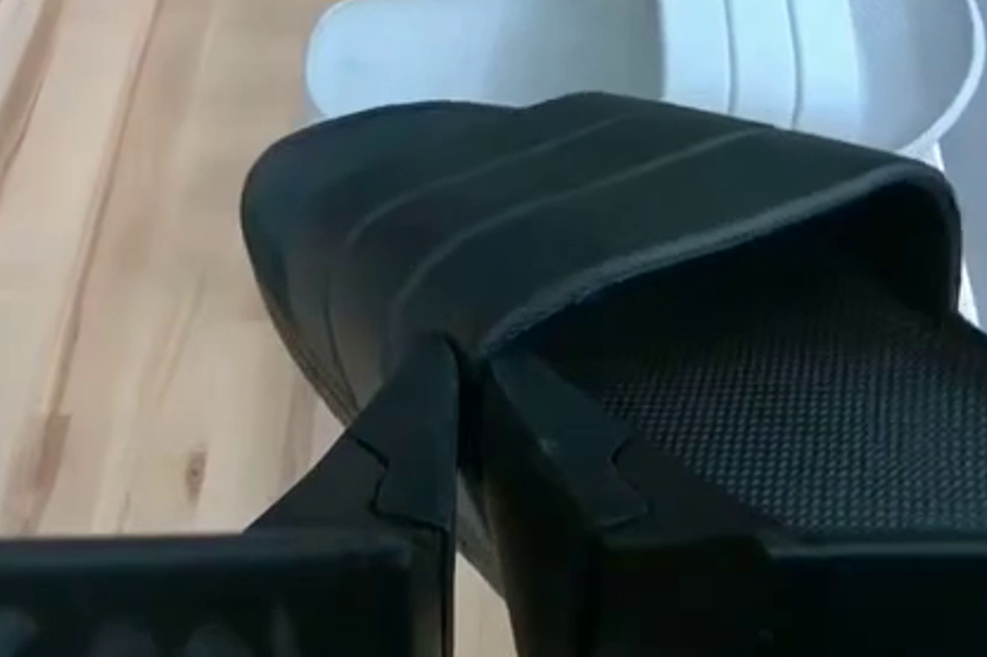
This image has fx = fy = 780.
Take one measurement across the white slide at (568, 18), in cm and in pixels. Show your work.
True size ≈ 24.3 cm
Endpoints: (341, 4), (982, 45)
Size in pixels = √((982 − 341)² + (45 − 4)²) = 642 px
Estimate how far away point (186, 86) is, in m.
0.406
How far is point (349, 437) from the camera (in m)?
0.075
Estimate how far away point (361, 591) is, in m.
0.035
